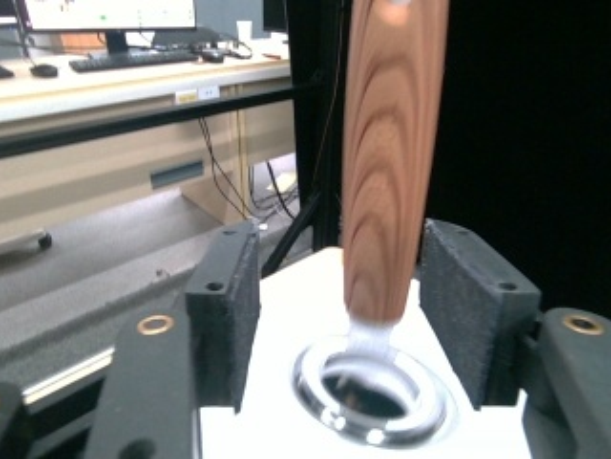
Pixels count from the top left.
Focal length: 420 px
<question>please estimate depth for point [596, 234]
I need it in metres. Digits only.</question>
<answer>0.961</answer>
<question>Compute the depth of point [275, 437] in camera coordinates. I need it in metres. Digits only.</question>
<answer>0.408</answer>
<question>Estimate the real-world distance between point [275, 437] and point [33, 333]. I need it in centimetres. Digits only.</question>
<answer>125.5</answer>
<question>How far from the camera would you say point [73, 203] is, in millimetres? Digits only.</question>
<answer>1302</answer>
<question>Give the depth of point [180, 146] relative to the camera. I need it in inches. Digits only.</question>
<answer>57.1</answer>
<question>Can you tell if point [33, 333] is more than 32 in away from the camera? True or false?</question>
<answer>True.</answer>
